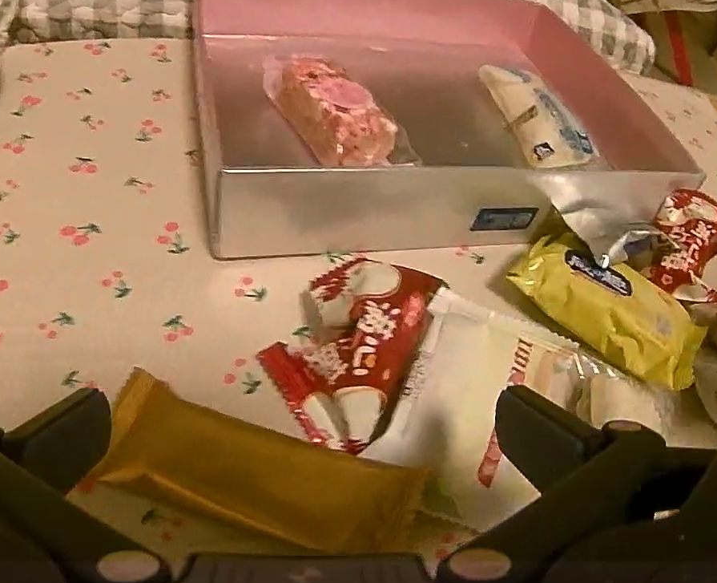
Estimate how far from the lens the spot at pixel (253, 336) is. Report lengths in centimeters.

22cm

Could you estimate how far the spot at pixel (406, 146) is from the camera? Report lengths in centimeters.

30cm

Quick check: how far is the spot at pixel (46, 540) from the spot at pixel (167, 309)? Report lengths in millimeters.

161mm

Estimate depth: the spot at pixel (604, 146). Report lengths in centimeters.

34cm

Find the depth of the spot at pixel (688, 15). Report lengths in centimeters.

161cm

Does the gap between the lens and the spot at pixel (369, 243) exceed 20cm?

yes

